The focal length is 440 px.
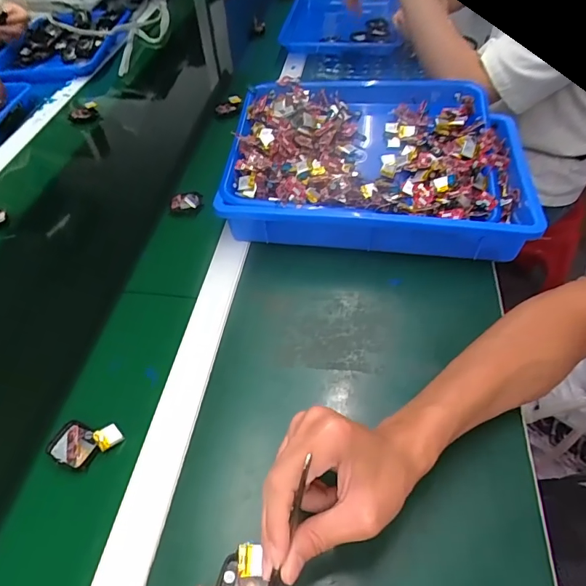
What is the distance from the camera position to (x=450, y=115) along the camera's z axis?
1.941 feet

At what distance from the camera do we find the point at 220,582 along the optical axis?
296mm

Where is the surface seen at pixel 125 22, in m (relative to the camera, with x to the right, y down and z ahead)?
(-0.396, -0.641, 1.036)

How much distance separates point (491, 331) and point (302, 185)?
0.878ft

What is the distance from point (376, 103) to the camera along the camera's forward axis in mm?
641

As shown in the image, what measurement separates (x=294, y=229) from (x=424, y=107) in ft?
0.87

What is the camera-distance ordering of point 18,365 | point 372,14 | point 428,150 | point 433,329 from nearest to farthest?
1. point 433,329
2. point 428,150
3. point 18,365
4. point 372,14

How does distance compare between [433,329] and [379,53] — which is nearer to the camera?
[433,329]

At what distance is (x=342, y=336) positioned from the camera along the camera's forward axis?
46.6 centimetres

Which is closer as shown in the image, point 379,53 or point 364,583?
point 364,583

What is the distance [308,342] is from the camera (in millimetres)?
464

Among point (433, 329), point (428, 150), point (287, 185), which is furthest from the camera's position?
point (428, 150)

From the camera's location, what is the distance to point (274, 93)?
0.62 meters

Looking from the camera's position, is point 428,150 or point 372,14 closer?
point 428,150

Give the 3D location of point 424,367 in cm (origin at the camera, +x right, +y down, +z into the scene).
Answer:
(12.9, 7.3, 42.9)

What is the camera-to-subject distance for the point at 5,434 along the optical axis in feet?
2.40

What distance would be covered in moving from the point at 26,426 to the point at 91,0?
1002 mm

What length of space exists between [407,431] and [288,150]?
38.3 cm

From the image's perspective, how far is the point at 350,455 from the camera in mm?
286

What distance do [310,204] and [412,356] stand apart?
8.20 inches

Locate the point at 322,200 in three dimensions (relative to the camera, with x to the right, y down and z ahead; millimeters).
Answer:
(35, -109, 515)

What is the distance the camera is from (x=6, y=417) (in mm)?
731

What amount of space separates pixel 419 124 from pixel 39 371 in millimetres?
719
